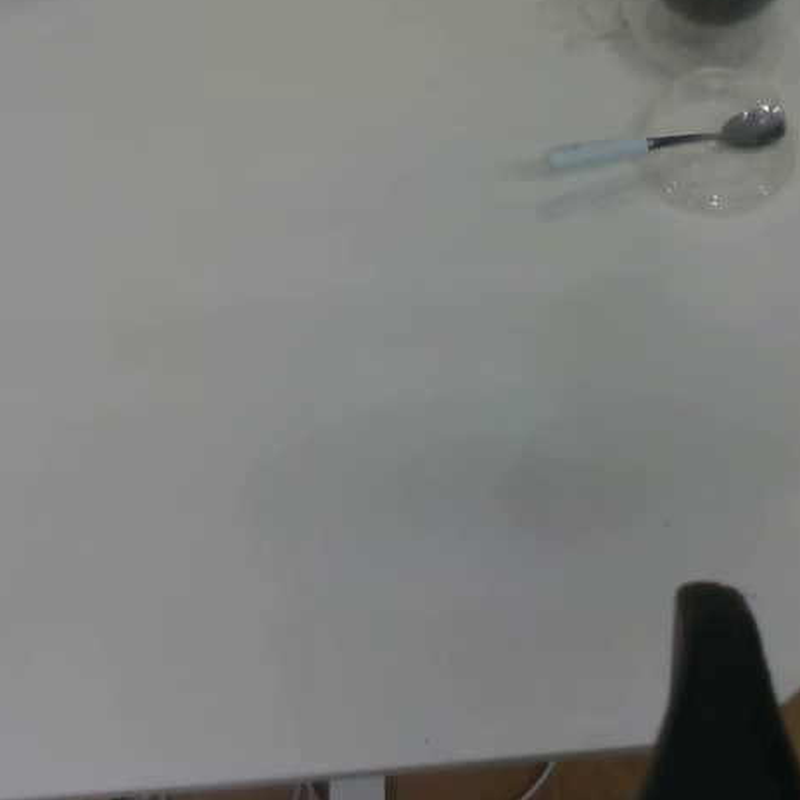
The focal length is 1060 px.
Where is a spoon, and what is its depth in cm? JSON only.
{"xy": [755, 126], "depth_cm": 57.5}
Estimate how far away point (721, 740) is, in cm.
9.2
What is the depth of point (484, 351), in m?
0.524
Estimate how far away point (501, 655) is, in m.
0.461
